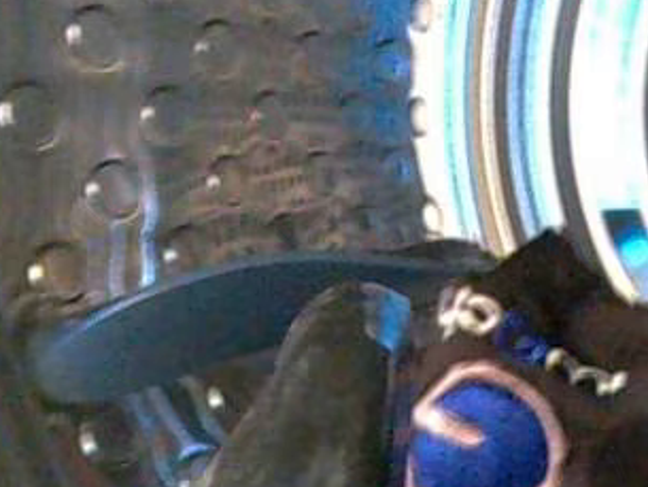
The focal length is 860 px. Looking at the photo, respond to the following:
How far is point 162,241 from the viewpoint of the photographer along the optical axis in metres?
0.346

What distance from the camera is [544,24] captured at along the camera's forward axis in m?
0.514

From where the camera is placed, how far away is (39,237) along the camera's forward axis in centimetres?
30.2

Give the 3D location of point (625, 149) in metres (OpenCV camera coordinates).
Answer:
(0.187, -0.058, 0.524)

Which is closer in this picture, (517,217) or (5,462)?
(5,462)

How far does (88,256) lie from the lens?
0.315 m

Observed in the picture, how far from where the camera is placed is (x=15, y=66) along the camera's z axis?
0.978 feet

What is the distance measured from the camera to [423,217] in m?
0.518

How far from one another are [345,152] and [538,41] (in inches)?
5.57

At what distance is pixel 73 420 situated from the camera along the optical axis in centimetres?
28.6

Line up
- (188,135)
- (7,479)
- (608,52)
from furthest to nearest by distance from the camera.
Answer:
(608,52) > (188,135) > (7,479)

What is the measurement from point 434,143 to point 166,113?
0.686 feet

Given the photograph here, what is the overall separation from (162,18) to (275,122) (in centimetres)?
8.7

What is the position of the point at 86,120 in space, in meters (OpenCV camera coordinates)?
(-0.085, -0.044, 0.327)

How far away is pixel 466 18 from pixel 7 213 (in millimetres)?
317

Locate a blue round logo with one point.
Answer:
[476,445]

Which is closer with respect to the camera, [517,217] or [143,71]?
[143,71]

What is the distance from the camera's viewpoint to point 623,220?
526 millimetres
